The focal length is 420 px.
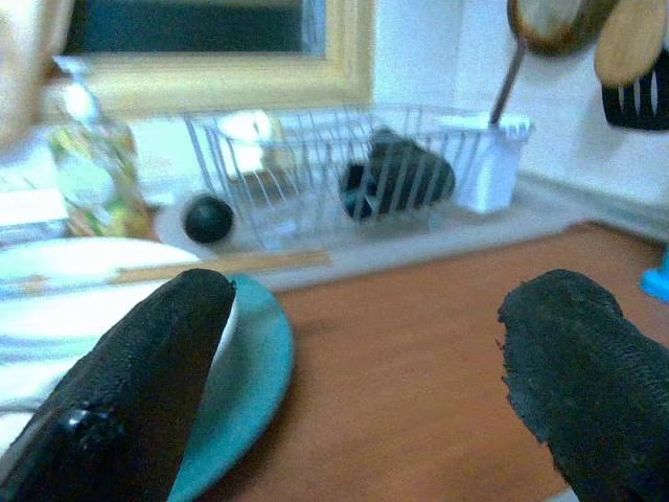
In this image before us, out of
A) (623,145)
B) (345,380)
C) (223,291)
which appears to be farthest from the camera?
(623,145)

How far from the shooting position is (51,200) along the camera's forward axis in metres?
0.51

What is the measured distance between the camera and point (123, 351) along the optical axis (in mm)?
65

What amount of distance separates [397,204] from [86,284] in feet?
1.02

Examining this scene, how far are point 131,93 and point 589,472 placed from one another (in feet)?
1.99

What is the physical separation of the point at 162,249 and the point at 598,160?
513 millimetres

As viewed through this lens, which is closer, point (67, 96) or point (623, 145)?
point (67, 96)

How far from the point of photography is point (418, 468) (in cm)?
19.5

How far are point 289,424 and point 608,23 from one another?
48.8cm

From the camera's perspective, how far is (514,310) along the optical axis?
90mm

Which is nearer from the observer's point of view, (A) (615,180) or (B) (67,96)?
(B) (67,96)

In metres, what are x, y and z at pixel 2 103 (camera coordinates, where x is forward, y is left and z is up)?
(0.478, 0.378, 0.163)

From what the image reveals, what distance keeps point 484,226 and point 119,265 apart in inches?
14.08

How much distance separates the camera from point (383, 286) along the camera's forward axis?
355 millimetres

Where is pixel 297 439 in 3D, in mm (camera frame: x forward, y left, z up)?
(211, 19, -97)

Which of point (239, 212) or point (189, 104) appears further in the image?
point (189, 104)

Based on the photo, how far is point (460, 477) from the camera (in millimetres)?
191

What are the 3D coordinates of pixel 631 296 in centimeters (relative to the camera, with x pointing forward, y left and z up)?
(33.8, -24.1, -4.1)

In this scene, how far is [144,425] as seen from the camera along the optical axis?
0.207 ft

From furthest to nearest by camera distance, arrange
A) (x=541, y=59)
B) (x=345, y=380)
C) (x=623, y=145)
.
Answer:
1. (x=541, y=59)
2. (x=623, y=145)
3. (x=345, y=380)

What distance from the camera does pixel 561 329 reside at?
0.245 feet

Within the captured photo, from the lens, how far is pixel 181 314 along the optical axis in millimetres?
76

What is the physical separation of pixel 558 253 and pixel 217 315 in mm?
403
